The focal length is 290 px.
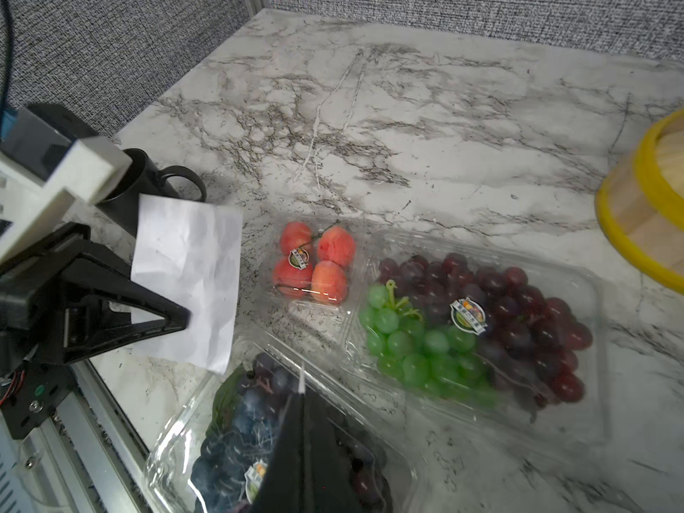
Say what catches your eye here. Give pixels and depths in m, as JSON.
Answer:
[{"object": "white sheet", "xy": [189, 275], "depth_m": 0.189}]

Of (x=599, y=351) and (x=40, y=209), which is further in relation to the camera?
(x=599, y=351)

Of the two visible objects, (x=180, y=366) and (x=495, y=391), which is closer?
(x=495, y=391)

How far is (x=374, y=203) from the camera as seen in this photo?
38.0cm

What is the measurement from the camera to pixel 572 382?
0.707 feet

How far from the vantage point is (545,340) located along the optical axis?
0.740ft

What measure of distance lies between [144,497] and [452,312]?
315mm

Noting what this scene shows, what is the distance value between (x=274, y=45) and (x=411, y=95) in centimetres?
36.2

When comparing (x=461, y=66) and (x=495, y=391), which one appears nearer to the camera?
(x=495, y=391)

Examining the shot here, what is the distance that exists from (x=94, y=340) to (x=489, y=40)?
662 mm

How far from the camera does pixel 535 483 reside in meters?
0.240

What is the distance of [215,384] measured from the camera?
28.9cm

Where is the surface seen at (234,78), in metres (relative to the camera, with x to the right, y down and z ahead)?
(-0.229, -0.350, 0.572)

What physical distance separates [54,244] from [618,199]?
18.56 inches

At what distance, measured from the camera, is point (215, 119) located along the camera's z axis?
0.513 meters

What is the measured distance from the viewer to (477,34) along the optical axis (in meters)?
0.525

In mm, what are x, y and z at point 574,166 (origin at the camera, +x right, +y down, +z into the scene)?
(269, -99, 373)

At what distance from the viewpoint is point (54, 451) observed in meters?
0.270
